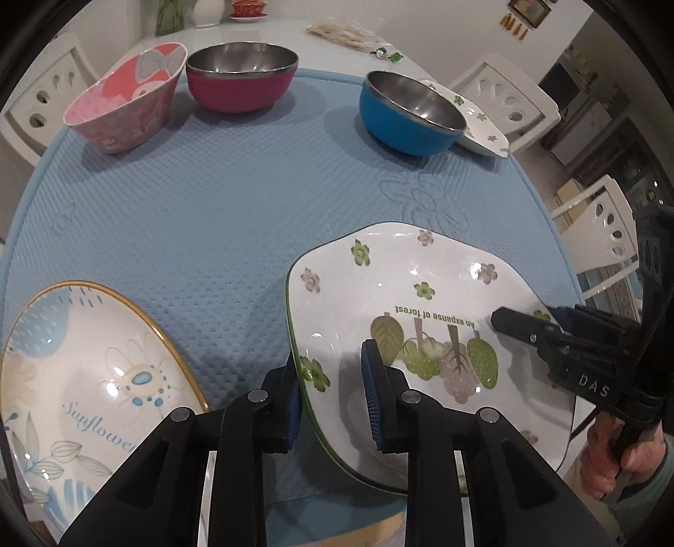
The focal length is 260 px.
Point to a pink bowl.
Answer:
(127, 96)

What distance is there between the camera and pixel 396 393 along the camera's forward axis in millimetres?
79

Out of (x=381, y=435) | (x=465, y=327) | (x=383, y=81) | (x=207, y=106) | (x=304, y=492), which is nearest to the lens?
(x=381, y=435)

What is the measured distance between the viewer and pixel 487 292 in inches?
6.27

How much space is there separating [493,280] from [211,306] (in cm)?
18.9

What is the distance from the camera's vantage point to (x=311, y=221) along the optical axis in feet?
0.61

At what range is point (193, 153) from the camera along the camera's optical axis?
0.18 metres

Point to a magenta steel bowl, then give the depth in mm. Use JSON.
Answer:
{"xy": [242, 80], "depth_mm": 162}

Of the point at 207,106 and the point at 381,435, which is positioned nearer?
the point at 381,435

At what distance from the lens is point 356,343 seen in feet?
0.40

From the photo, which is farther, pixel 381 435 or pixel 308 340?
pixel 308 340

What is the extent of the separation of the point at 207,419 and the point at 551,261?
40.7 centimetres

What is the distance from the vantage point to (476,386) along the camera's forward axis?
0.426ft

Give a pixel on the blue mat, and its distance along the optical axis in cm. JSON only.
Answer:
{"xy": [211, 211], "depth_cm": 16.7}

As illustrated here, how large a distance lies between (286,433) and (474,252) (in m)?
0.16

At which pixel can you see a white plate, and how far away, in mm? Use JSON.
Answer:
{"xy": [421, 295], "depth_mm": 150}

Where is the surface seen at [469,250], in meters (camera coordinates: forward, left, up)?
(0.161, -0.094, 0.021)

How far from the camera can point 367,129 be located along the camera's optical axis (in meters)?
0.25

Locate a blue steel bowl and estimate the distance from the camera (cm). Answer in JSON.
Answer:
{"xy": [404, 109], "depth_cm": 18.2}

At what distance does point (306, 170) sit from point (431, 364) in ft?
0.58

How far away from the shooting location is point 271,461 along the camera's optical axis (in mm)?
118

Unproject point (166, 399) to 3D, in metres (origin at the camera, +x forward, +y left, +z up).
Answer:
(0.110, 0.093, -0.066)
